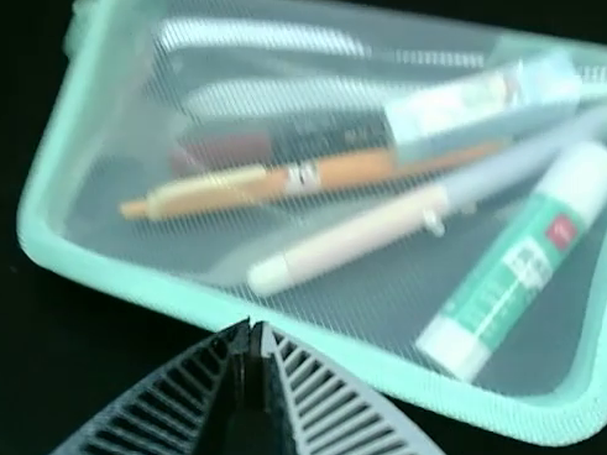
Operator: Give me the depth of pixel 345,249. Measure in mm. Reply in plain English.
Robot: Pixel 345,249 lies at roughly 207 millimeters from the camera.
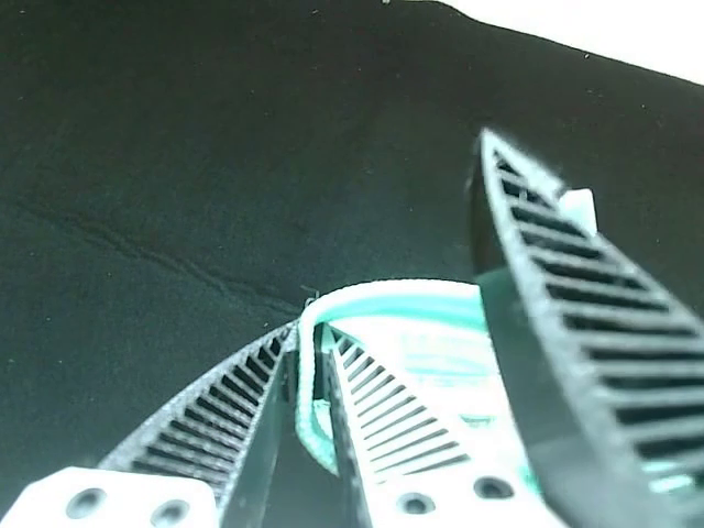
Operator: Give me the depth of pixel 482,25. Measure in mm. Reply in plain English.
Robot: Pixel 482,25 lies at roughly 367 millimeters from the camera.
